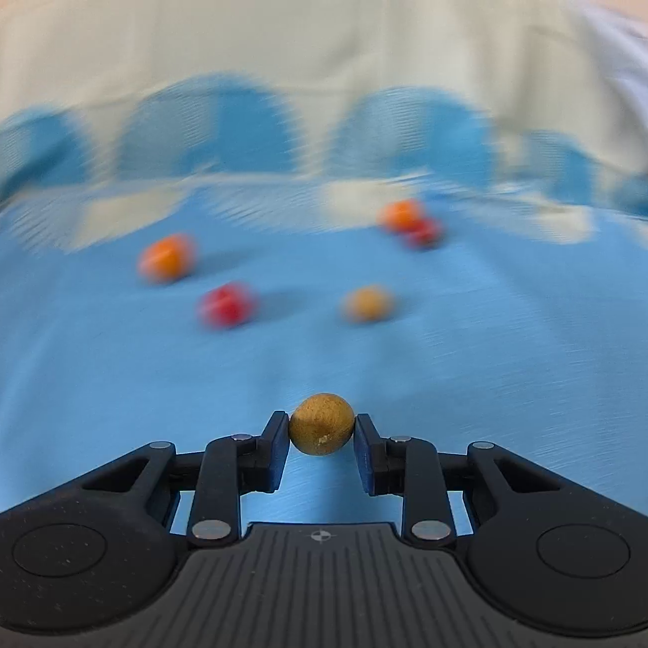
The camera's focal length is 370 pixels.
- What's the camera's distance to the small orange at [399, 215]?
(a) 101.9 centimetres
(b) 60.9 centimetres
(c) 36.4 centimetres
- c
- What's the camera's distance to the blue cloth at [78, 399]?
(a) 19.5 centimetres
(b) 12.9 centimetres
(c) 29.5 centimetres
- a
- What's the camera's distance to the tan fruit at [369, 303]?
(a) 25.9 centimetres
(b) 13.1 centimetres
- a
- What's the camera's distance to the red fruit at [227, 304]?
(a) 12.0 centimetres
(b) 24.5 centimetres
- b
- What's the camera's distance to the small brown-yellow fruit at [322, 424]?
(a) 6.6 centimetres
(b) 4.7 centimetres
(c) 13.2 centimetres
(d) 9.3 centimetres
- c
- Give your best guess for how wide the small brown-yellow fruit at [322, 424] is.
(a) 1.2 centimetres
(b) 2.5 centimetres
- b
